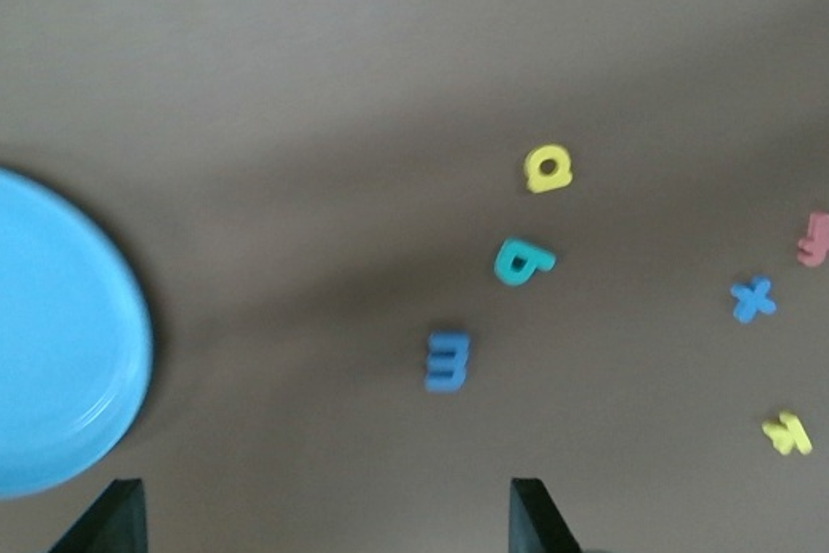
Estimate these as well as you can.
Query: Identify whether the blue plate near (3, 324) is left or right of the gripper in the image.
[A] left
[B] right
Result: [A]
Query: How far should the end effector advance along its axis to be level with the blue plate?
[A] 18.3 centimetres
[B] 27.9 centimetres
Result: [A]
Query: What's the end-effector-frame vertical offset between the gripper's line and the blue plate?
Result: 0.9 centimetres up
